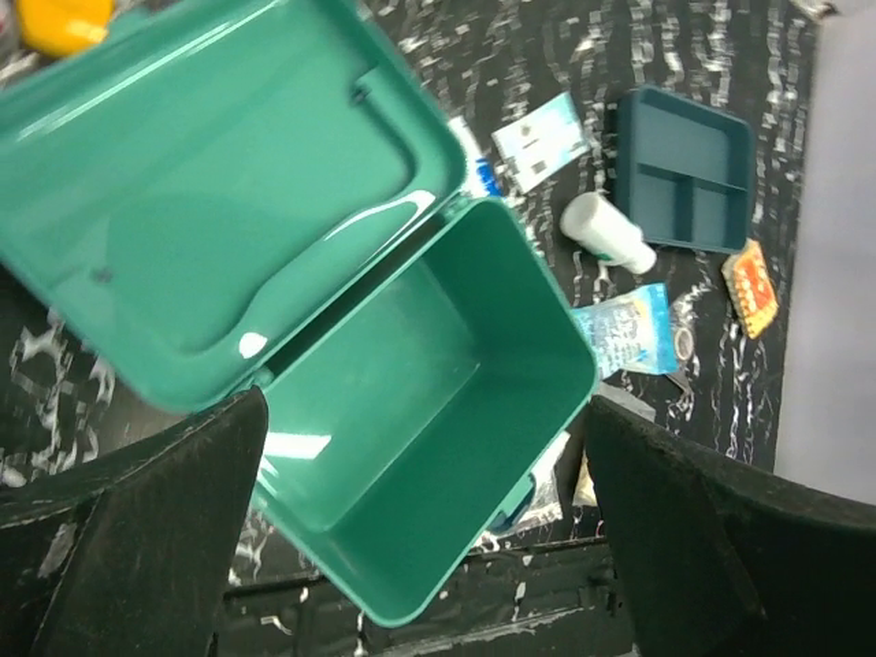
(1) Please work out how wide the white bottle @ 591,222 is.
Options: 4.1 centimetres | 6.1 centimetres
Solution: 4.1 centimetres
